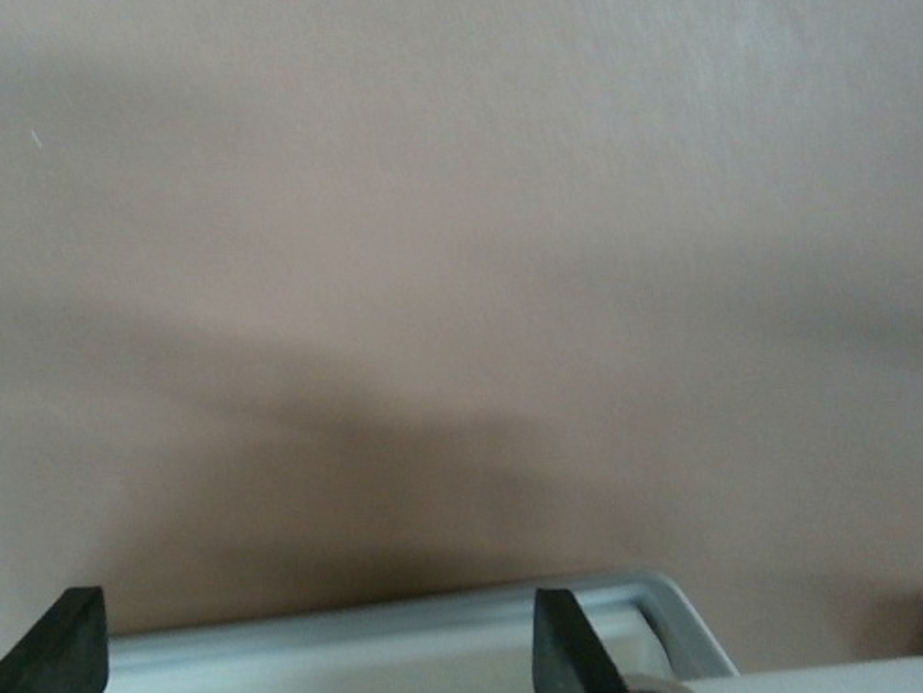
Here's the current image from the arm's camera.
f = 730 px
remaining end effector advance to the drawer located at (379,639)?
approximately 13.3 cm
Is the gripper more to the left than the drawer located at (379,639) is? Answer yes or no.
yes
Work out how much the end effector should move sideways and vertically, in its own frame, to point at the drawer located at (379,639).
right by 1.6 cm / down by 6.8 cm
